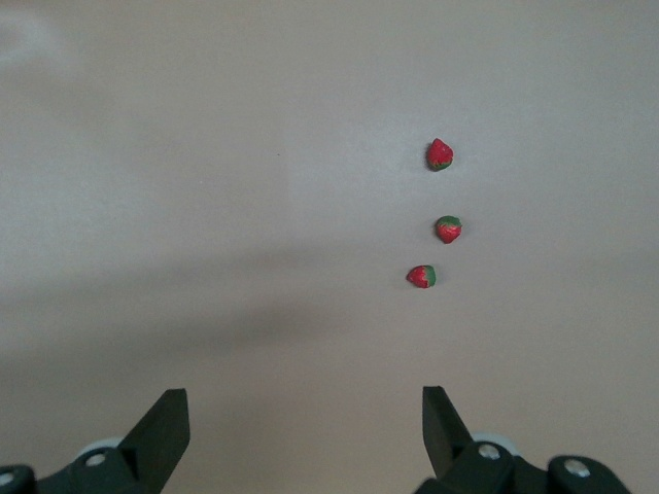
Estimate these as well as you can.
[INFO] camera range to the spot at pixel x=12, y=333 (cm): 57.8
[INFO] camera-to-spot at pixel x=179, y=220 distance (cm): 55.7
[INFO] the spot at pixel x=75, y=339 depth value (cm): 57.8
